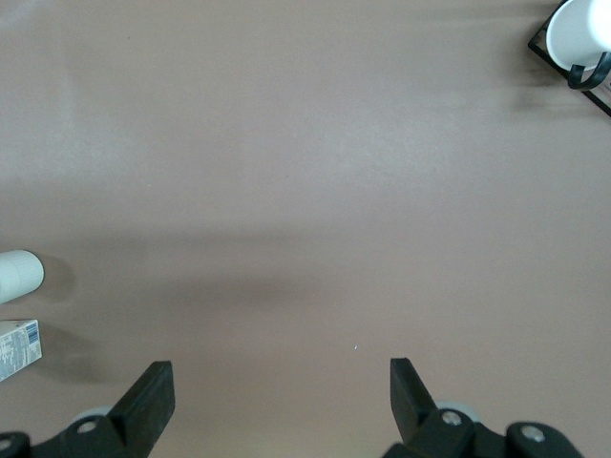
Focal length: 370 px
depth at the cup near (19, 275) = 23.3 in
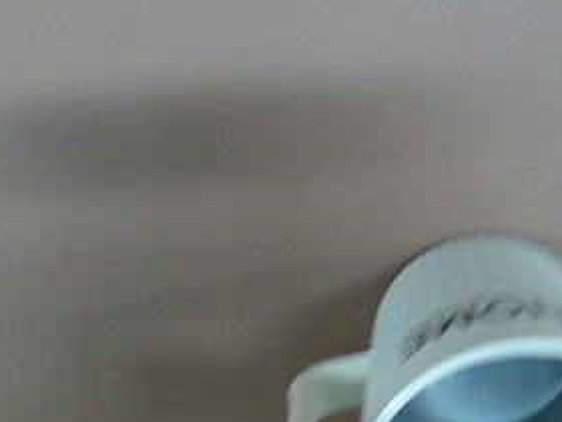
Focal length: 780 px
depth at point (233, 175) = 10.6 in
